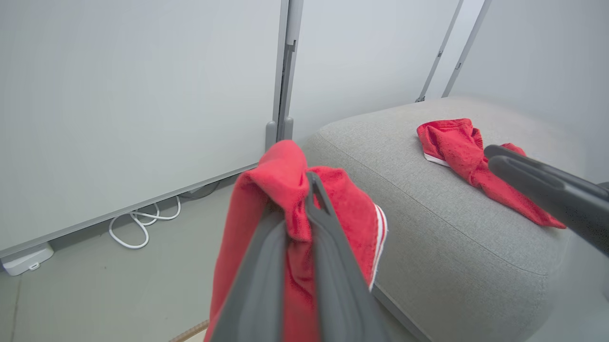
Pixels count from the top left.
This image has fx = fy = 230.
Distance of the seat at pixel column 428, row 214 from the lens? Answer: 39.5 centimetres.
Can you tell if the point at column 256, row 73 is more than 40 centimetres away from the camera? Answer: yes
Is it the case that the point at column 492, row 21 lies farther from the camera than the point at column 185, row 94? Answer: yes
